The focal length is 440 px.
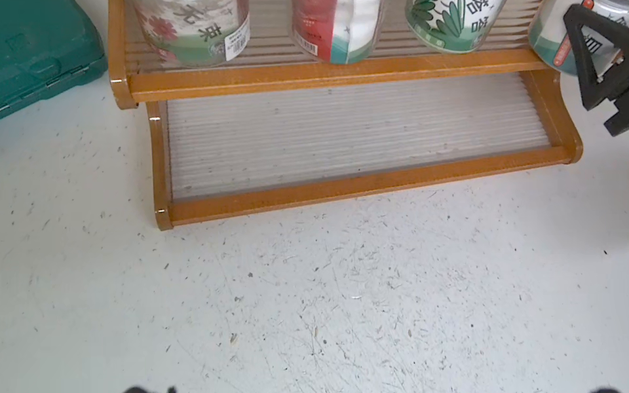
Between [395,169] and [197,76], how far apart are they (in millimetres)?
253

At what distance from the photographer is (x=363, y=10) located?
315 mm

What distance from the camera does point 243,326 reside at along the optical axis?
1.417ft

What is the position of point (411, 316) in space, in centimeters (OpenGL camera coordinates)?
(10.1, -11.3, -44.6)

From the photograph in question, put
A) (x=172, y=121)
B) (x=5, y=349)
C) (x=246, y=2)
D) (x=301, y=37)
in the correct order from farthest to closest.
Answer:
(x=172, y=121), (x=5, y=349), (x=301, y=37), (x=246, y=2)

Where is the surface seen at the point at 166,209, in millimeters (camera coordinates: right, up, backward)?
(-131, -10, -425)

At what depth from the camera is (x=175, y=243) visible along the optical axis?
45.6cm

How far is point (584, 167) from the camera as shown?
53.2 cm

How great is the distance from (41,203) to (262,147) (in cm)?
21.2

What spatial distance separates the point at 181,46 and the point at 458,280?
0.34 metres

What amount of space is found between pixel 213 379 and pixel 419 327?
0.20 metres

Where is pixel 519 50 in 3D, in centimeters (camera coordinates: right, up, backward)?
(19.8, 13.1, -38.9)

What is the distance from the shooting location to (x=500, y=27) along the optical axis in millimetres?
401

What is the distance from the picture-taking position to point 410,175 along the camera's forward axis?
19.44 inches

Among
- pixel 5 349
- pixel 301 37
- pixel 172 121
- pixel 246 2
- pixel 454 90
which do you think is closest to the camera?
pixel 246 2

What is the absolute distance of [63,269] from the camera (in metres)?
0.44

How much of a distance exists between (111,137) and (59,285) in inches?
5.73

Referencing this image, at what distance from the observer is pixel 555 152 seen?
0.52 metres

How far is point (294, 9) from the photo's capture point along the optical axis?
34.1 centimetres

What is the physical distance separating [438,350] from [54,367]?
33.8 cm

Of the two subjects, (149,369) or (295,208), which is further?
(295,208)

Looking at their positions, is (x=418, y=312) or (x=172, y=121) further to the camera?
(x=172, y=121)

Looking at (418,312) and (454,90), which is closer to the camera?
(418,312)
